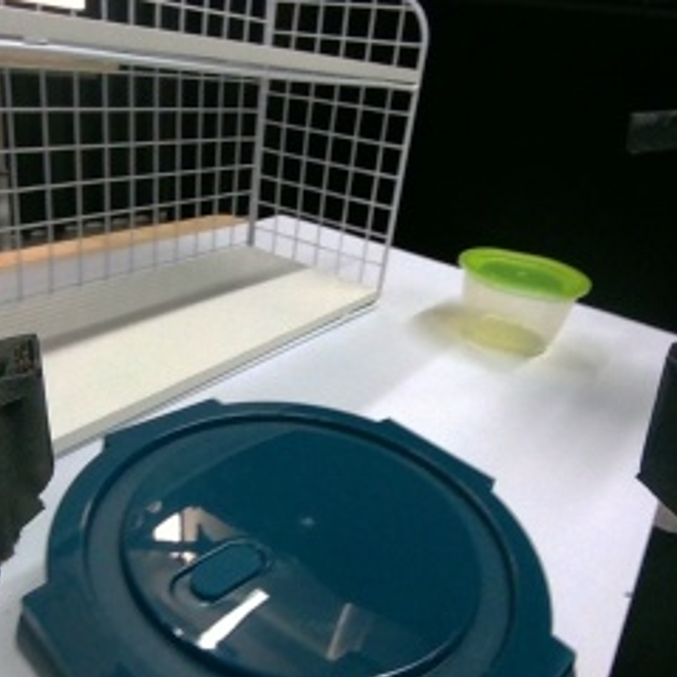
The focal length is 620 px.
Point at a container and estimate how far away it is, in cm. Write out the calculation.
Position in the image: (525, 290)
Endpoints: (463, 288), (565, 314)
Size in the image = sqrt((565 - 463)^2 + (314 - 288)^2) = 105 px
Actual size: about 7.9 cm
Depth = focal length * actual size / size in the image = 620 * 7.9 / 105 = 46.6 cm
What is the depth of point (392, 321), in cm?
53.0
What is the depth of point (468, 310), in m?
0.507
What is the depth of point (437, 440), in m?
0.369
